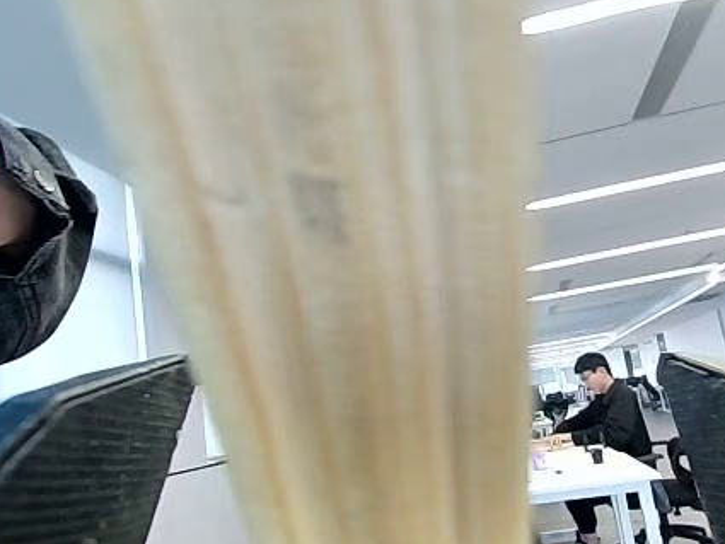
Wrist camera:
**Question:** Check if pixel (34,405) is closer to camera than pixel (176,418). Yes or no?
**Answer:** Yes.

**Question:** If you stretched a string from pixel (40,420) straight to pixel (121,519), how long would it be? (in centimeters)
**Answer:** About 2.1cm.

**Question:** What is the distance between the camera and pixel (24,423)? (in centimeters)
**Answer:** About 6.3cm.

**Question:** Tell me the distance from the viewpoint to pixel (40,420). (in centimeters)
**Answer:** About 6.4cm.

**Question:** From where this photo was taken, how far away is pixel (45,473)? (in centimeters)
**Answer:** About 6.2cm.

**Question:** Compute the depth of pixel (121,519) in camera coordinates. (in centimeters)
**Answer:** About 7.4cm.

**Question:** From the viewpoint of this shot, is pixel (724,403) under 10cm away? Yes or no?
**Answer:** Yes.

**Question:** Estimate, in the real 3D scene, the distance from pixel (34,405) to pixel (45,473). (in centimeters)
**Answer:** About 0.9cm.

